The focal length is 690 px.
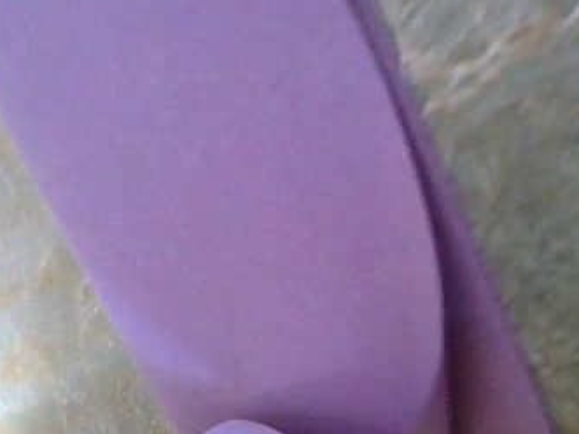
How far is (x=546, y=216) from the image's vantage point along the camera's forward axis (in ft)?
0.184

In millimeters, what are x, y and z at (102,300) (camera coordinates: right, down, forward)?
(-40, 18, 155)

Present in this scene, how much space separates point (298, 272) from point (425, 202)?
27 millimetres

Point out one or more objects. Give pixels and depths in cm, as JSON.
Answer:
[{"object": "paper", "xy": [217, 172], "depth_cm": 9.8}]

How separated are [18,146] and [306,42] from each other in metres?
0.109

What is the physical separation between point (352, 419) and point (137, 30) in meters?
0.062

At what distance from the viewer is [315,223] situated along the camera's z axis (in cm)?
8.3

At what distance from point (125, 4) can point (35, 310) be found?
0.425ft

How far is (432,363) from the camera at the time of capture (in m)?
0.073

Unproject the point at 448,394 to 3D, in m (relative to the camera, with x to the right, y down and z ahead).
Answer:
(0.018, 0.020, 0.073)

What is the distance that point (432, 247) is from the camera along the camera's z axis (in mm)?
68

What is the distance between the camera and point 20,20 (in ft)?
0.447

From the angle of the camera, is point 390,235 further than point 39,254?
No

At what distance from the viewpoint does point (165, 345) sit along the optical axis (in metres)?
0.134

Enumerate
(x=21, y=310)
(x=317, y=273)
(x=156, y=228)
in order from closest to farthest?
(x=317, y=273) < (x=156, y=228) < (x=21, y=310)

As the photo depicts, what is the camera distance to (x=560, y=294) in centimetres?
5.7

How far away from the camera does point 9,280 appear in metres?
0.222

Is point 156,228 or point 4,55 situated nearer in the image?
point 156,228
